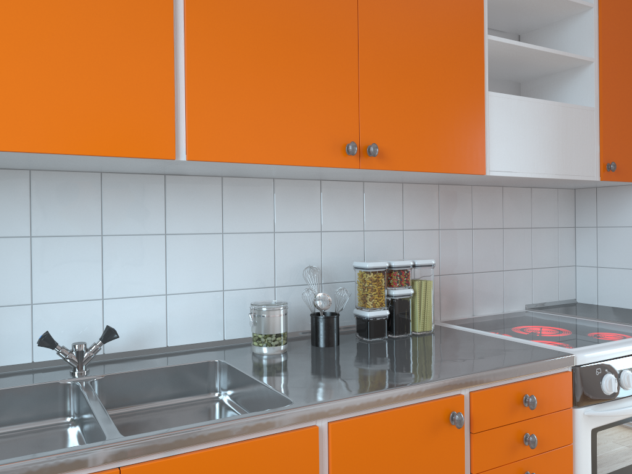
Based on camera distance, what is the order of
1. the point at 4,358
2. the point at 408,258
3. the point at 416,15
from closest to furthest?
the point at 4,358
the point at 416,15
the point at 408,258

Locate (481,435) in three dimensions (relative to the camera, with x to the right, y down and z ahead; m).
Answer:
(0.47, 0.53, 1.41)

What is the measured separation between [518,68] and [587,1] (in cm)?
36

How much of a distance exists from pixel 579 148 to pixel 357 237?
94cm

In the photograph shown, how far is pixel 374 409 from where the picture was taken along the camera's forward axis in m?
1.26

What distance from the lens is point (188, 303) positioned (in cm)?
172

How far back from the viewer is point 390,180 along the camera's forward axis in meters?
2.03

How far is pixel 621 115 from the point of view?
222 centimetres

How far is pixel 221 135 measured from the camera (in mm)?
1396

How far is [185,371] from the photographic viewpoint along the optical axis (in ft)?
5.06

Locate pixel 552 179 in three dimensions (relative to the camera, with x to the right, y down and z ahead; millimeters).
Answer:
(967, -195, 2095)

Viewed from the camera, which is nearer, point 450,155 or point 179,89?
point 179,89

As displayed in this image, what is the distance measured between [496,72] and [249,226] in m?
1.27

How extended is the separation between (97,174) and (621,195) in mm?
2200

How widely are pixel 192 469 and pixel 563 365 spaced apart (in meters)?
1.10

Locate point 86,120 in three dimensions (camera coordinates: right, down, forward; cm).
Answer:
(-48, -25, 124)

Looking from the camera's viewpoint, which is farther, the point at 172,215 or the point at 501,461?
the point at 172,215

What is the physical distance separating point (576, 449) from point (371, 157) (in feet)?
3.43

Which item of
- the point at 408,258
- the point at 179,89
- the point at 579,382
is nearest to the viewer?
the point at 179,89

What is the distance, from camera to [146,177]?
1660mm

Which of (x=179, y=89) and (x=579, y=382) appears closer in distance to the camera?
(x=179, y=89)

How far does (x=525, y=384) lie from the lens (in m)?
1.49

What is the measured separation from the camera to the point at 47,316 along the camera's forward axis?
1.53m
